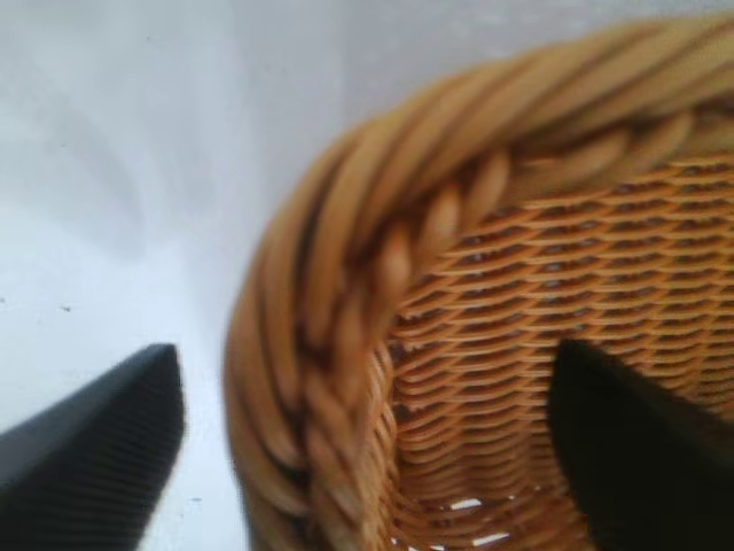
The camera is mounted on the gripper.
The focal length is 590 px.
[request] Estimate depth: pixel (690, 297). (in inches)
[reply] 7.0 inches from the camera.
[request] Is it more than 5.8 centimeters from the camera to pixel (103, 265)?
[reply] Yes.
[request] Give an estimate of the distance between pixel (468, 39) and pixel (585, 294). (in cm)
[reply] Approximately 7.7 centimeters.
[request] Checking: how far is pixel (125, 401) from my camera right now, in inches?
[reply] Roughly 3.8 inches from the viewpoint.
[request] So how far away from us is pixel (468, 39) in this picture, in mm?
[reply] 148 millimeters or so.
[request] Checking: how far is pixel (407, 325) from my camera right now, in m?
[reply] Roughly 0.155 meters from the viewpoint.
